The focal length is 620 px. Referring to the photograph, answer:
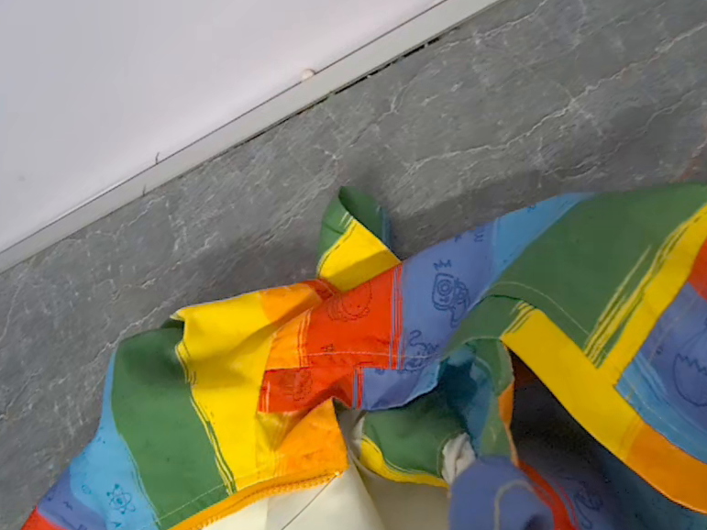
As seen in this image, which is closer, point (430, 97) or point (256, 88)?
point (430, 97)

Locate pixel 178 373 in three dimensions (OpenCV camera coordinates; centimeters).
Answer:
(-10.1, 6.2, 37.7)

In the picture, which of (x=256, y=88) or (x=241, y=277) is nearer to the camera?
(x=241, y=277)

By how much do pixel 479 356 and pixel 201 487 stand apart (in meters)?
0.193

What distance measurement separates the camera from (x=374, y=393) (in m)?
0.338

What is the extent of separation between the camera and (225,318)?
0.378m

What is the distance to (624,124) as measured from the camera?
0.343 meters

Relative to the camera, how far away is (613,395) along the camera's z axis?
0.713ft

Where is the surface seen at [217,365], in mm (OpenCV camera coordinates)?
(-78, 57, 375)

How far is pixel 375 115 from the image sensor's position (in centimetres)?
43.9

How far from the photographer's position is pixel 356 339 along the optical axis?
1.140ft

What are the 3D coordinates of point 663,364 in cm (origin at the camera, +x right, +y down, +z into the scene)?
(11.9, 3.6, 22.1)

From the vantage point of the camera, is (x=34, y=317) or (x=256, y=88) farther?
(x=34, y=317)

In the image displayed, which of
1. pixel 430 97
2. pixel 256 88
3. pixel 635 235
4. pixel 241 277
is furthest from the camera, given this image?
pixel 256 88

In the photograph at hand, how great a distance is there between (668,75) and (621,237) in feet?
0.458

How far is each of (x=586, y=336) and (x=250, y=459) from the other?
210 millimetres

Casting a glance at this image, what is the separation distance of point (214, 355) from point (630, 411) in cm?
24.6

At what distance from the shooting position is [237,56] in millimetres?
480

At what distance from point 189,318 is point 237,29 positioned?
7.85 inches

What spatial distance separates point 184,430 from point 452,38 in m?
0.288

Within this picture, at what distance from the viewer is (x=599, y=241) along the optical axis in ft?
0.831

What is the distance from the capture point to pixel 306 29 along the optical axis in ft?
1.524

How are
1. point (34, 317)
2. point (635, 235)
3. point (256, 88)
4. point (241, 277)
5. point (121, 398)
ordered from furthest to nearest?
point (34, 317) > point (256, 88) > point (241, 277) > point (121, 398) > point (635, 235)
